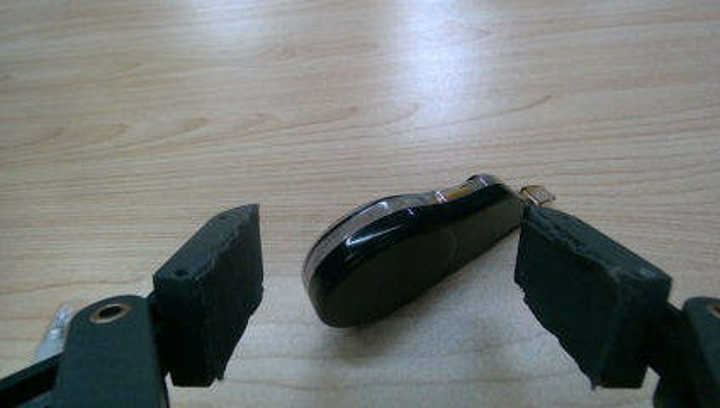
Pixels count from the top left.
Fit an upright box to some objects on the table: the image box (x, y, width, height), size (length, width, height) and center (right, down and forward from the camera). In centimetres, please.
- black correction tape dispenser: [302, 175, 252, 151], [10.2, 2.0, 4.2], [3.0, 0.8, 12.6] cm

